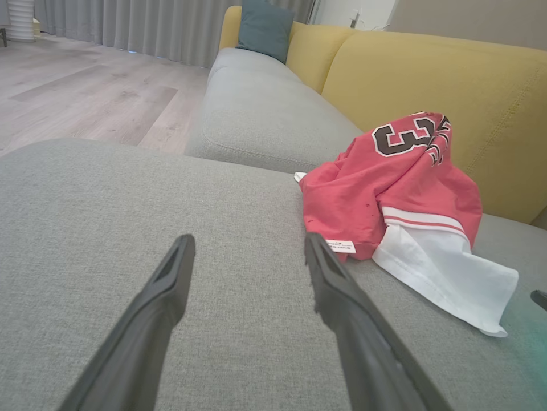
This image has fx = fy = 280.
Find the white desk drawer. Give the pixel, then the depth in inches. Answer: Not found
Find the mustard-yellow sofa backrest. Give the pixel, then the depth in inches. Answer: (x=481, y=103), 25.3 inches
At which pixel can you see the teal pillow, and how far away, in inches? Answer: (x=264, y=28), 96.4 inches
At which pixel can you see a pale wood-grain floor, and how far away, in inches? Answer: (x=25, y=97), 52.5 inches
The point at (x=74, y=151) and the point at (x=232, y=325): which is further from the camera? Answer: The point at (x=74, y=151)
